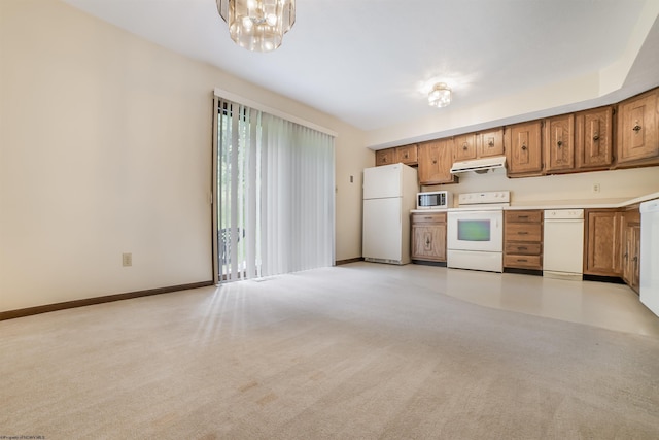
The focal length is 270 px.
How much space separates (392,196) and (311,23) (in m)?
3.01

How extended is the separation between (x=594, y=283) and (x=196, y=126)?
497cm

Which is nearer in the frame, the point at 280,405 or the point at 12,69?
the point at 280,405

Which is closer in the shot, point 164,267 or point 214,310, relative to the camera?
point 214,310

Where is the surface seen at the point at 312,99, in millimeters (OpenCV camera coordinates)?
(-251, -1778, 3949)

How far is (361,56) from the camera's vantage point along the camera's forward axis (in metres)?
2.87

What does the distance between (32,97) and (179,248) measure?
1631 millimetres

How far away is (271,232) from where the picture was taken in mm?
3590

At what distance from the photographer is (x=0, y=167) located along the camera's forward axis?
76.4 inches

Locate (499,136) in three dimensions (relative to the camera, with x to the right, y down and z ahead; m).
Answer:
(2.63, -1.29, 4.12)

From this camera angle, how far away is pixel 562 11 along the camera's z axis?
7.29ft

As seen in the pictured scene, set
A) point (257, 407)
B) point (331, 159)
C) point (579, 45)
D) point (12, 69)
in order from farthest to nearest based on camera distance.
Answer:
point (331, 159), point (579, 45), point (12, 69), point (257, 407)

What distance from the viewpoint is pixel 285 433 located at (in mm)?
901

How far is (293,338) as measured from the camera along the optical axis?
1.66 m

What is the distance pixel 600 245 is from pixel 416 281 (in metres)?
2.26

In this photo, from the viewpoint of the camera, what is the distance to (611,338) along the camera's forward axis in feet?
5.42

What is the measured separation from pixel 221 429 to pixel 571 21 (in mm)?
3744

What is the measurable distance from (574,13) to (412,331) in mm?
2913

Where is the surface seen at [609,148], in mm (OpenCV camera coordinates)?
(3485, -886, 3336)

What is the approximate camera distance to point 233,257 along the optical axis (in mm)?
3186

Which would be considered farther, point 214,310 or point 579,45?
point 579,45

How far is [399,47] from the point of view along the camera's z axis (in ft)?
8.92

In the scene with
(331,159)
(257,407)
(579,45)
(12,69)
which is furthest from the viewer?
(331,159)
